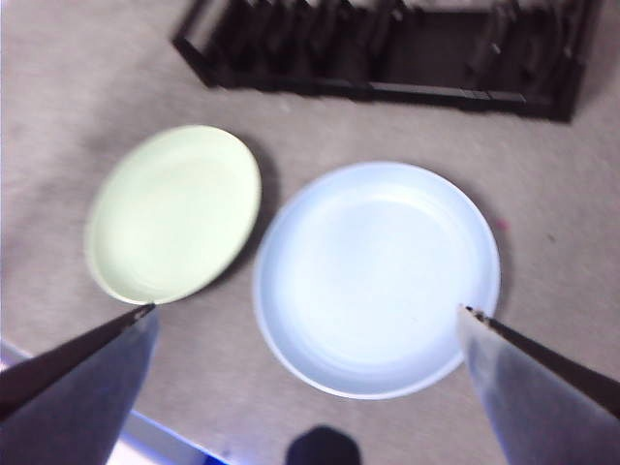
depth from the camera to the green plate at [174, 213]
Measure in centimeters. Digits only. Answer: 47.7
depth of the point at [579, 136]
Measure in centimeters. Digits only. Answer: 36.7
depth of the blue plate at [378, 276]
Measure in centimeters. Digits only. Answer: 37.8
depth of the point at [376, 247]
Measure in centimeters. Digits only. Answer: 38.9
